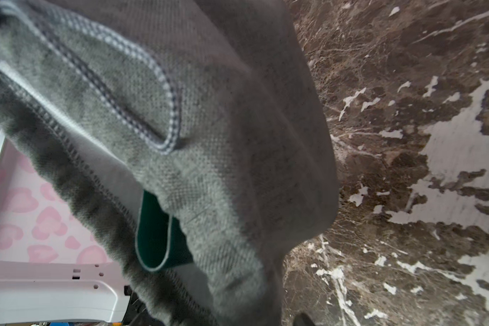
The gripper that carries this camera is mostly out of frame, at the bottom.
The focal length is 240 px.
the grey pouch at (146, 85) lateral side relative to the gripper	left
